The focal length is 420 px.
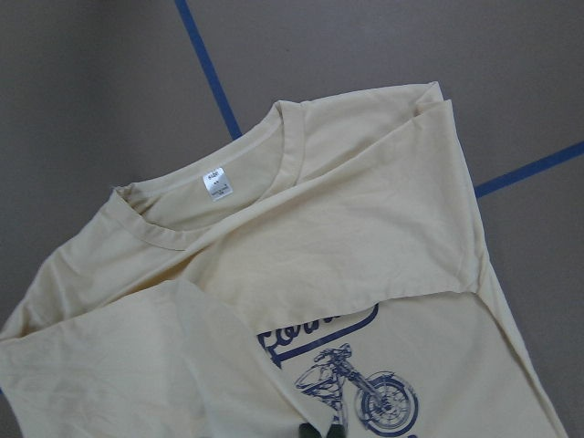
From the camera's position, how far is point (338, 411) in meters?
0.362

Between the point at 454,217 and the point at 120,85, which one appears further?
the point at 120,85

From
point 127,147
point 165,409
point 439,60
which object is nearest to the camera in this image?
point 165,409

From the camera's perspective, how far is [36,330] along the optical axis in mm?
400

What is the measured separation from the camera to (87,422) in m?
0.370

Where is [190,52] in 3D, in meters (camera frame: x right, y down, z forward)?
(-0.096, -0.159, 0.398)

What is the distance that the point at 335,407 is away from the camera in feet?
1.188

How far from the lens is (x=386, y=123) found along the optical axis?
1.234ft

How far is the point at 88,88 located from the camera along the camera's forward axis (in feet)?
1.340

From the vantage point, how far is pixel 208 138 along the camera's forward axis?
15.48 inches

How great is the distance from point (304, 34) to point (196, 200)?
18.1 centimetres

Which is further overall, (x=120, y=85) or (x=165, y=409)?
(x=120, y=85)

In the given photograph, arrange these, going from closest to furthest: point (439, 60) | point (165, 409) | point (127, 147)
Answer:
point (165, 409) → point (439, 60) → point (127, 147)

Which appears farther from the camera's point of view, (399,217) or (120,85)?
(120,85)

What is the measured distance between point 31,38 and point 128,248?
0.233 m

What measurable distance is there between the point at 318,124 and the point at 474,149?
0.138 meters

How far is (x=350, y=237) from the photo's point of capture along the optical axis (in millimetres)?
375

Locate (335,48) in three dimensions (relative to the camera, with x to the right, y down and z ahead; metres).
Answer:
(0.039, -0.156, 0.383)

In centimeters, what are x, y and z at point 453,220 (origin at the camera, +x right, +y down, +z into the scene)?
(13.8, -0.1, 36.4)

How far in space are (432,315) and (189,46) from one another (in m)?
0.329

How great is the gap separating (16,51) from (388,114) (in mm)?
368

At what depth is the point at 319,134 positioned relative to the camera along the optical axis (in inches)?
15.01

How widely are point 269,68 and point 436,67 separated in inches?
5.84
